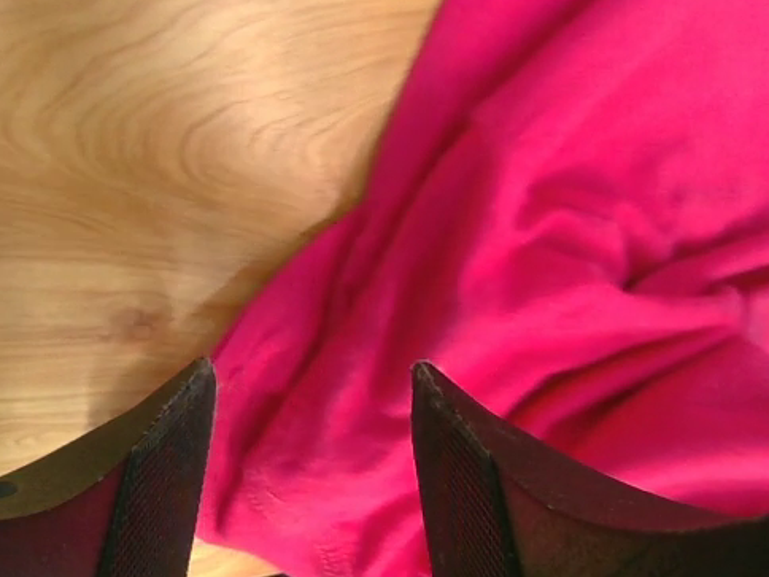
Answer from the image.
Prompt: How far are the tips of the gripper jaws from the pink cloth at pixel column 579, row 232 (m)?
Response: approximately 0.082 m

